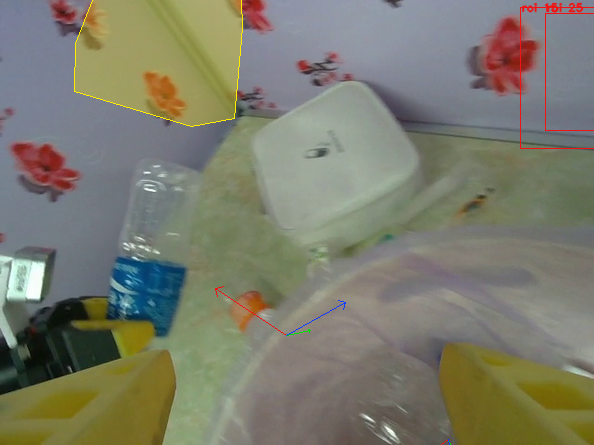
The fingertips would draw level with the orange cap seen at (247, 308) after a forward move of 33.9 centimetres.
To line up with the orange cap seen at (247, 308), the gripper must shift left.
